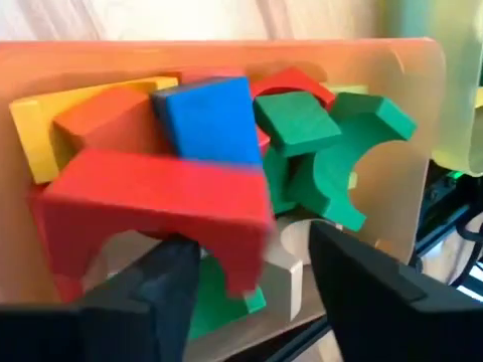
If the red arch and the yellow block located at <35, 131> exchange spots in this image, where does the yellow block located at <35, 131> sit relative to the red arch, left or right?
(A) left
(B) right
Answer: (B)
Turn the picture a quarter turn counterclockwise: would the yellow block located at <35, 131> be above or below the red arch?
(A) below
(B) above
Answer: (A)
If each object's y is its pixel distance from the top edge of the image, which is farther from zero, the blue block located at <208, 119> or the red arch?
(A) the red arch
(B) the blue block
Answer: (A)
